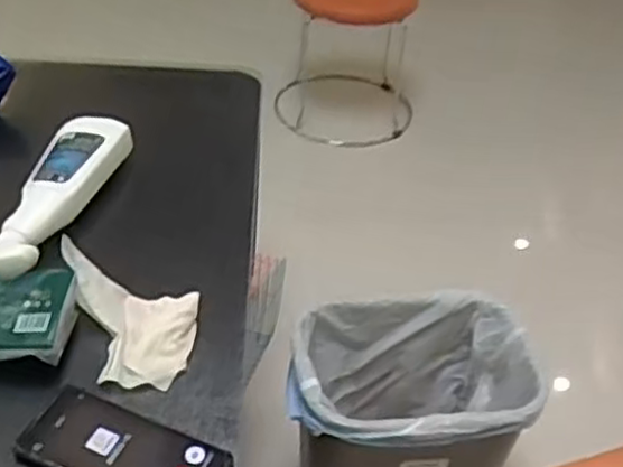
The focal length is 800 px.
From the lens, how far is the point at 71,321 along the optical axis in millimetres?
738

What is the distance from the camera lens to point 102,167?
88.8 centimetres

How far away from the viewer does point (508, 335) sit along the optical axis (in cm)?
105.8

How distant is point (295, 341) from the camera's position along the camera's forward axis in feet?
3.282

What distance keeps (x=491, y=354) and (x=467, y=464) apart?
0.235 metres

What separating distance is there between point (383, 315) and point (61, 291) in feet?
1.554

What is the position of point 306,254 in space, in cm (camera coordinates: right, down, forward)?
(-1.3, 5.0, 191.5)

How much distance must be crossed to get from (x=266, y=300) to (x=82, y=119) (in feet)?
1.090

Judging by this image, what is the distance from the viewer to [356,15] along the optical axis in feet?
6.235

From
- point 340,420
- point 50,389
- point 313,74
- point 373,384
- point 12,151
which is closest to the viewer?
point 50,389

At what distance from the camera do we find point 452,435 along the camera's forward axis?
3.001 feet

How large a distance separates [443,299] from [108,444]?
0.548 metres

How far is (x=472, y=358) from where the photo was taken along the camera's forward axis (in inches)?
44.94

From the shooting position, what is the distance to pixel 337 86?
226.0 centimetres

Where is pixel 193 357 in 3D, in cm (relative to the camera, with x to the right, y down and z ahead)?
(-11.0, 11.5, 74.2)

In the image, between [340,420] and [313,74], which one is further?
[313,74]

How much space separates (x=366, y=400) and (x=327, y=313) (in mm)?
171

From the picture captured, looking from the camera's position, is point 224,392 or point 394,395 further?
point 394,395

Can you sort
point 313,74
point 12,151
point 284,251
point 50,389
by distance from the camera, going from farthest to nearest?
point 313,74 > point 284,251 > point 12,151 > point 50,389

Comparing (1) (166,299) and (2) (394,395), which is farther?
(2) (394,395)

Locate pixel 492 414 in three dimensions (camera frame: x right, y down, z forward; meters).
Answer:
(0.205, 0.206, 0.922)

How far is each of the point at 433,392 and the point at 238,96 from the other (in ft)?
1.665

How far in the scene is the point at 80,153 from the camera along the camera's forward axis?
2.908 ft
